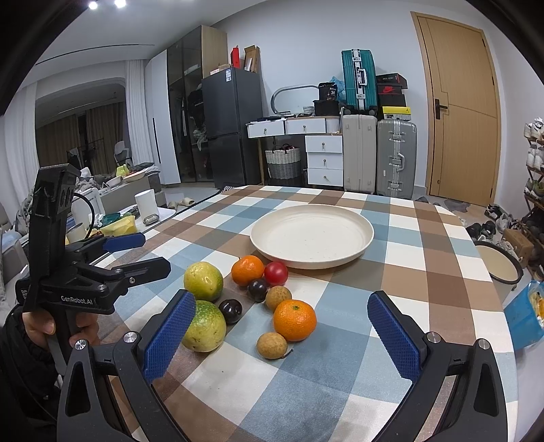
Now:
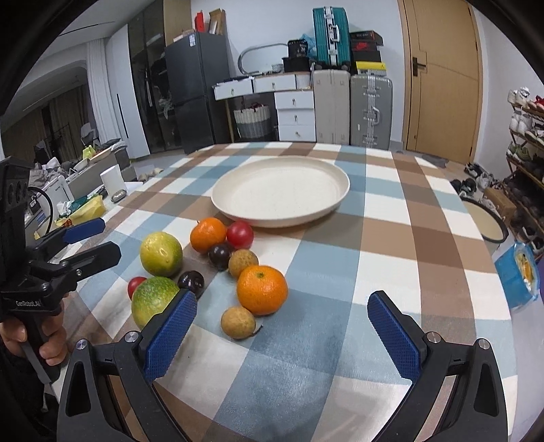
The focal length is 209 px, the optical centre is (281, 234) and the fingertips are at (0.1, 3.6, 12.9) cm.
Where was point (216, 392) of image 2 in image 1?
[244, 403]
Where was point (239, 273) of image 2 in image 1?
[276, 305]
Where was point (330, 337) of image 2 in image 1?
[349, 363]
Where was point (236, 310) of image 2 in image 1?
[273, 335]
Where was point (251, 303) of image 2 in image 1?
[286, 330]
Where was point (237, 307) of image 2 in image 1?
[273, 333]
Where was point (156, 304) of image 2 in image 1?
[203, 322]
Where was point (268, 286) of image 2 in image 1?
[301, 317]
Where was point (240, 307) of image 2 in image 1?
[276, 333]
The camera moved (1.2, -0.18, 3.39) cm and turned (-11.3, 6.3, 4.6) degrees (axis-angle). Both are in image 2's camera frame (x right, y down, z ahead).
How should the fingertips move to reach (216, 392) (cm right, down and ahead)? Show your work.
In image 1: (244, 403)
Lens distortion: too large to triangulate
Depth: about 11.0 cm
Right of the camera: about -4.6 cm
Down from the camera: about 11.1 cm
From the fingertips = (right, down, depth) - fingertips = (-4.6, 11.1, 11.0) - (0.1, 3.6, 12.9) = (-4.7, 7.5, -1.9) cm
Between the fingers? no
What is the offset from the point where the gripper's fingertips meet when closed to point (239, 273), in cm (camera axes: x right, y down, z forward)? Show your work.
In image 1: (276, 305)
Lens distortion: small
Without the rotation = (276, 305) rotated by (11.3, -6.3, -4.6) degrees = (257, 263)
Shift in x = 257 - 239 = 18 px
Pixels from centre = 257 - 281 = -24 px
Depth = (focal length * move right - pixels from centre * move ahead) / shift = (209 * 1.2 - (-24) * 3.39) / 18 = (250.8 - (-81.36)) / 18 = 332.16 / 18 = 18.5 cm
Right of the camera = (x - centre x) * depth / focal length = (239 - 281) * 18.5 / 209 = -3.7 cm
Down from the camera = (y - centre y) * depth / focal length = (273 - 234) * 18.5 / 209 = 3.5 cm
From the fingertips = (right, down, depth) - fingertips = (-3.7, 3.5, 18.5) - (0.1, 3.6, 12.9) = (-3.8, -0.1, 5.6) cm
Between the fingers? no
